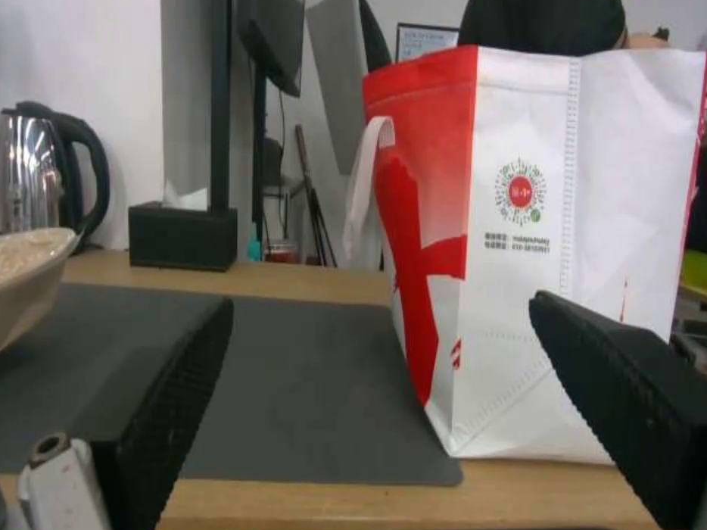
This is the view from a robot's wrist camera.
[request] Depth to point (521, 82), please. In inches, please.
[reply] 13.0
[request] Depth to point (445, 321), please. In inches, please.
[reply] 13.7
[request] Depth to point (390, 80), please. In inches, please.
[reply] 14.8
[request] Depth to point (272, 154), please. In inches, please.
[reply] 79.3
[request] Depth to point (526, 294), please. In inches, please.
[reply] 13.0
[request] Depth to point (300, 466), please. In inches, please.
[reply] 12.7
